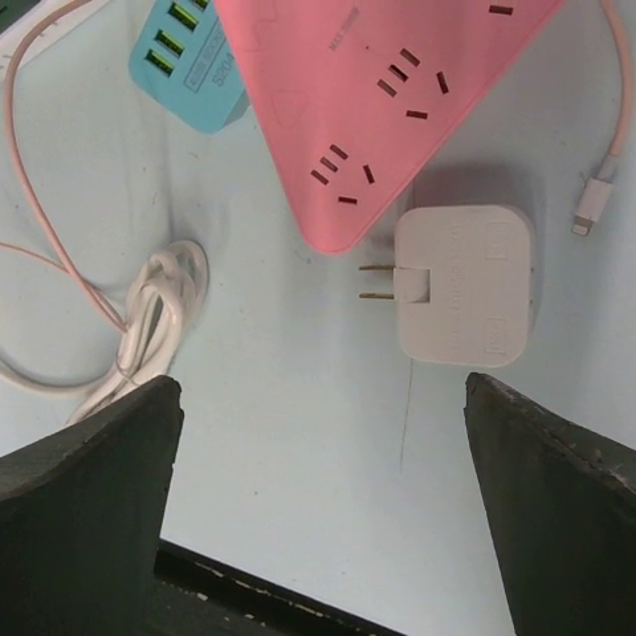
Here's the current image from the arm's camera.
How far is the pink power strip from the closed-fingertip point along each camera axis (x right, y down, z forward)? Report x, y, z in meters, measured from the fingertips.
(0.016, -0.103, 0.048)
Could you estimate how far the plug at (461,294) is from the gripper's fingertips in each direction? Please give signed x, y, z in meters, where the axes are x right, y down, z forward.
(0.056, -0.027, 0.079)
